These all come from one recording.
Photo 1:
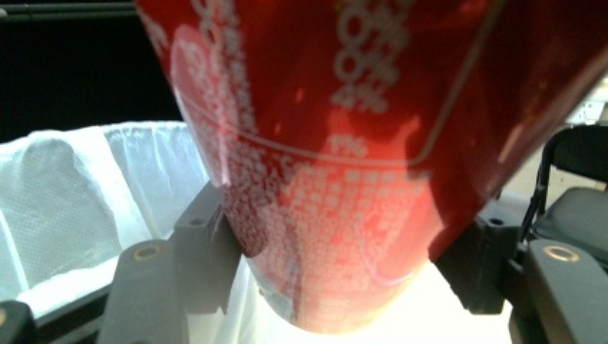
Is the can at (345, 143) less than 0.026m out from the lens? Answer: No
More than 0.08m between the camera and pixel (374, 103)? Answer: No
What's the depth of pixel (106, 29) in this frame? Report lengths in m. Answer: 1.029m
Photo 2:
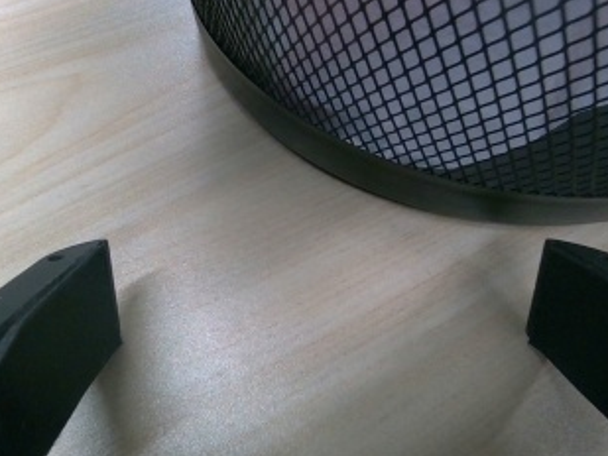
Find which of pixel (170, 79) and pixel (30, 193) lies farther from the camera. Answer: Pixel (170, 79)
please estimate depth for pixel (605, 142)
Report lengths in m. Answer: 0.154m
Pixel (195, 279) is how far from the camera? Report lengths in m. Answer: 0.140m
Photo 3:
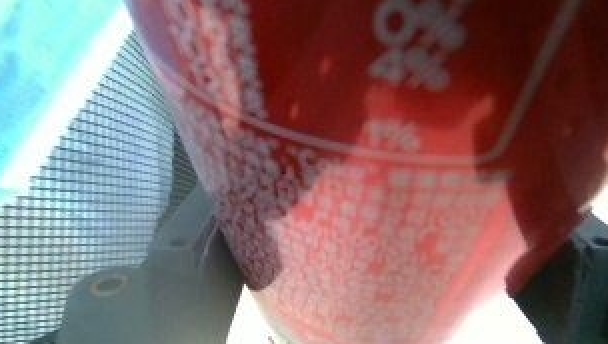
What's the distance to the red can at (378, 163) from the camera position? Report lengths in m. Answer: 0.042m
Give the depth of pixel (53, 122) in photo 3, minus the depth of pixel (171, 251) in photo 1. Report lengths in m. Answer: 0.050m
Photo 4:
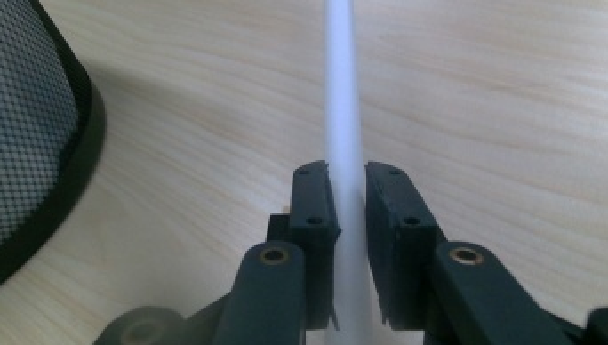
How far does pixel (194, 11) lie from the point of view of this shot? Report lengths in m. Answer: 0.287m
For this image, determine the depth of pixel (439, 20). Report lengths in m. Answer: 0.232m
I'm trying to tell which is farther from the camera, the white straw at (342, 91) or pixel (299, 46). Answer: Pixel (299, 46)
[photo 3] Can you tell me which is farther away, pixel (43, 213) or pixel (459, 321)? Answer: Pixel (43, 213)
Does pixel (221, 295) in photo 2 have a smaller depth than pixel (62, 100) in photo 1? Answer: Yes
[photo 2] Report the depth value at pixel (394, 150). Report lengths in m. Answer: 0.163m
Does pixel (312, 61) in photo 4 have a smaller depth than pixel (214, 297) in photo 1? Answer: No
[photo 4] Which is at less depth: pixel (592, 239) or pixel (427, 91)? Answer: Pixel (592, 239)
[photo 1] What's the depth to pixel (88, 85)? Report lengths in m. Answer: 1.032m
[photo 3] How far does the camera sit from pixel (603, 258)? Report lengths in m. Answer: 0.065m
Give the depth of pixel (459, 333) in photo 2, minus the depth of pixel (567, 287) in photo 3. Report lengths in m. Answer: 0.069m
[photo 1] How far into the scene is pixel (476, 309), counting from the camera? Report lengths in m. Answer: 0.077m
